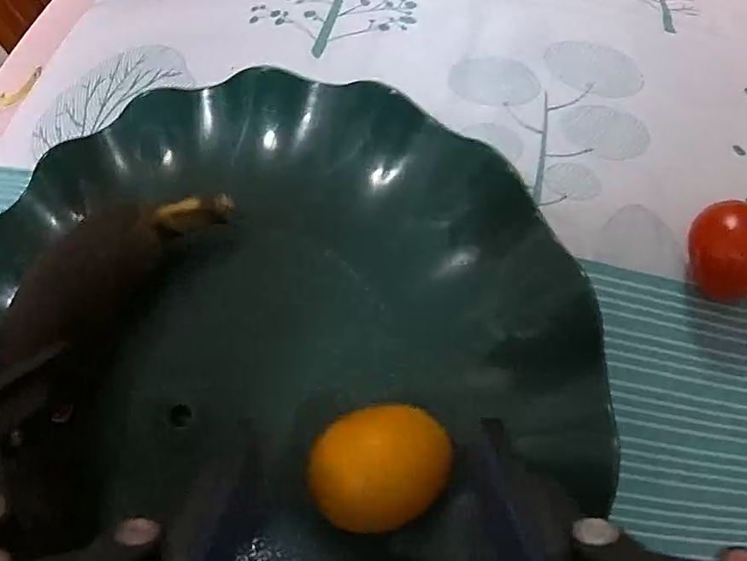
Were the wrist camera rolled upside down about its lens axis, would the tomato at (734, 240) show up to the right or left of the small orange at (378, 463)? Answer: Left
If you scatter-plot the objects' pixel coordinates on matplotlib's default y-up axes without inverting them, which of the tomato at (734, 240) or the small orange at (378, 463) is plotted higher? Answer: The small orange
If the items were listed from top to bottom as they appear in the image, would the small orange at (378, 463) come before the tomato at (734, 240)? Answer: No
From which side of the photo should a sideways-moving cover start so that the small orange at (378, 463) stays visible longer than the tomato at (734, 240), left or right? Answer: Right
